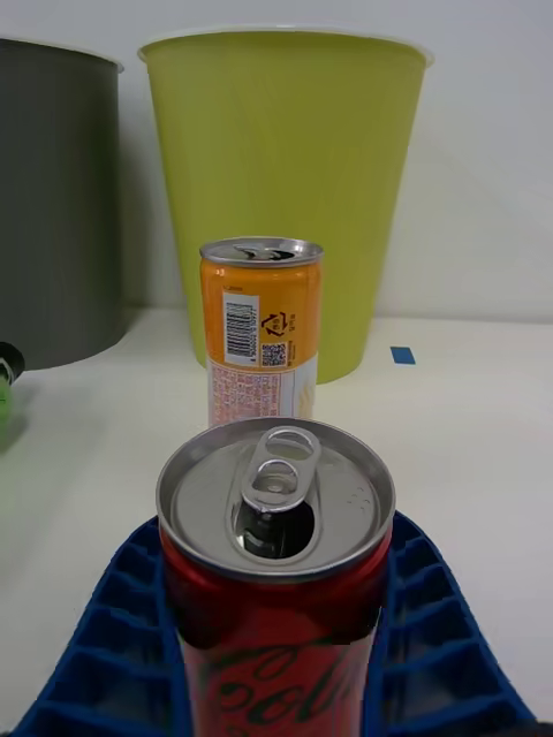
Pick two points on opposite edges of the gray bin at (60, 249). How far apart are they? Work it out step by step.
True span ≈ 22.9 cm
Opposite edges: (61, 48), (61, 363)
Apparent span = 363 − 48 = 315 px
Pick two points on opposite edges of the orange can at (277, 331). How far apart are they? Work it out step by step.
True span ≈ 4.8 cm
Opposite edges: (205, 331), (318, 331)
Apparent span = 318 − 205 = 113 px
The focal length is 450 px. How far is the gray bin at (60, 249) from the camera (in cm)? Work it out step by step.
Distance from the camera = focal length × true span / apparent span = 450 × 22.9 / 315 = 32.7 cm
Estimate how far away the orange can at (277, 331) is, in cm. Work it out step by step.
Distance from the camera = focal length × true span / apparent span = 450 × 4.8 / 113 = 19.1 cm
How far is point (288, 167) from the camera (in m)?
0.28
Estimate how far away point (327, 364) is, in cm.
36.3
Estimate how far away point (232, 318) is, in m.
0.18
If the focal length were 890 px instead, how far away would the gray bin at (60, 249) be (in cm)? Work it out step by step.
Distance from the camera = focal length × true span / apparent span = 890 × 22.9 / 315 = 64.7 cm
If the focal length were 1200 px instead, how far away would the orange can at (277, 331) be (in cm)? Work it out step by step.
Distance from the camera = focal length × true span / apparent span = 1200 × 4.8 / 113 = 51.0 cm
